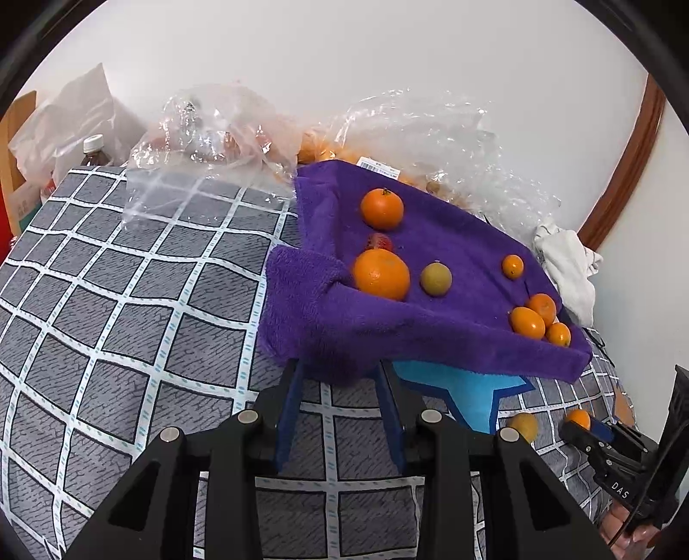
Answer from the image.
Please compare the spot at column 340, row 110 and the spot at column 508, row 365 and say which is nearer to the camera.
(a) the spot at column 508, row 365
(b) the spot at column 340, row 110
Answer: (a) the spot at column 508, row 365
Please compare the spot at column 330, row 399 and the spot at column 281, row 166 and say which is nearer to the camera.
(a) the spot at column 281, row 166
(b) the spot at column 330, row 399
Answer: (b) the spot at column 330, row 399
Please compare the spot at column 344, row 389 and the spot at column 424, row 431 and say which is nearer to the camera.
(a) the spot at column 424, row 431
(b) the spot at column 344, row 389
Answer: (a) the spot at column 424, row 431
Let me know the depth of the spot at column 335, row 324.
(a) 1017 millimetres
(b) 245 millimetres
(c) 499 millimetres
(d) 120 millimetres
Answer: (d) 120 millimetres
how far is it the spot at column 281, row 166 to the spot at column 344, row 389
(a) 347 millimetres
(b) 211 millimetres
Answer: (b) 211 millimetres
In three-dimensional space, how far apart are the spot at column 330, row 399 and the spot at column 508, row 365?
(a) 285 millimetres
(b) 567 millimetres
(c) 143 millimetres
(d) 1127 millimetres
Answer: (c) 143 millimetres
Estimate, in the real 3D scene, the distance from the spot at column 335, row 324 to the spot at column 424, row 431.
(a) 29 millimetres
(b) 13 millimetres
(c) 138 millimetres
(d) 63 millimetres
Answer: (d) 63 millimetres
